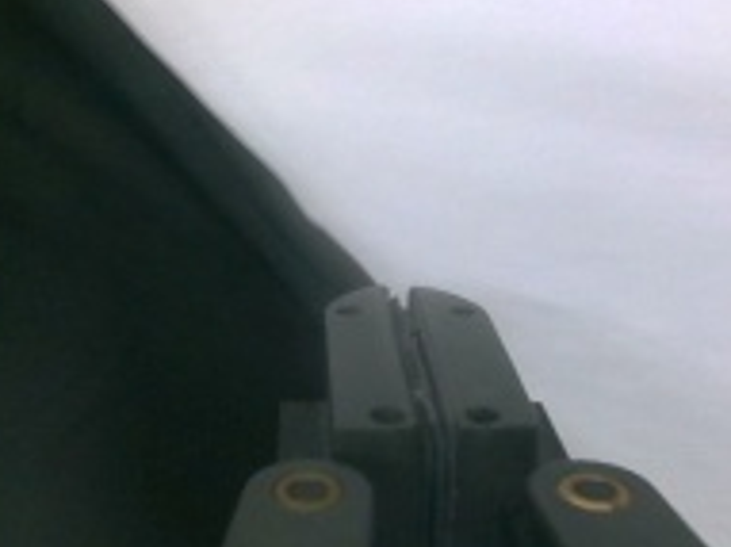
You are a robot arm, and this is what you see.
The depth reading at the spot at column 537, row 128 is fifteen centimetres.
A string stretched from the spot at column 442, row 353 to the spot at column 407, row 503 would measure two centimetres.
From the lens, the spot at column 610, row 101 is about fifteen centimetres away.
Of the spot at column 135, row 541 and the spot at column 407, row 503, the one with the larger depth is the spot at column 135, row 541.
